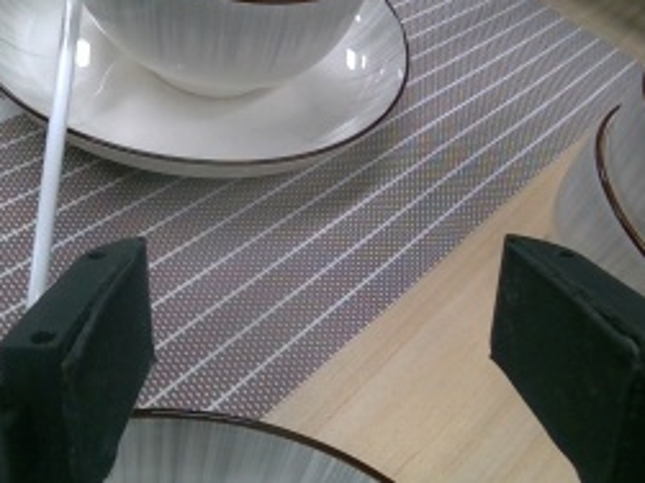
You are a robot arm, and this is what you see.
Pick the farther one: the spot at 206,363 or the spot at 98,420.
the spot at 206,363

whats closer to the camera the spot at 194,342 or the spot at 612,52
the spot at 194,342

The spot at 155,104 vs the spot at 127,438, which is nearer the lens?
the spot at 127,438

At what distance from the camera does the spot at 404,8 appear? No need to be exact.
~0.33 m

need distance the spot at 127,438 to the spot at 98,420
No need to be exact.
~0.05 m

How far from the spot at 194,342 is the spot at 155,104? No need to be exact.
~0.10 m

